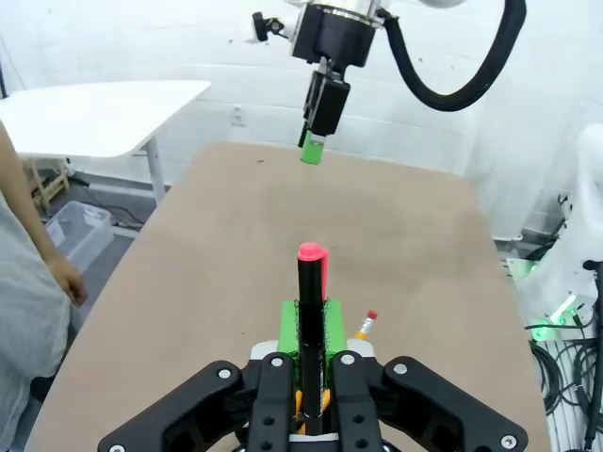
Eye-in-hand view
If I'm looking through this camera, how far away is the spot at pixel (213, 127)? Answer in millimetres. approx. 1723mm
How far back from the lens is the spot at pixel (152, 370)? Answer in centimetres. approx. 33.4cm
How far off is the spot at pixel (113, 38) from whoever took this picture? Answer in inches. approx. 55.4in
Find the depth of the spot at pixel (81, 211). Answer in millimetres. approx. 1716mm
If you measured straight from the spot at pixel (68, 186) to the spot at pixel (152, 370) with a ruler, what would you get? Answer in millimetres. approx. 2286mm
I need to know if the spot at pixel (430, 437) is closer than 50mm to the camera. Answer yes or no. no
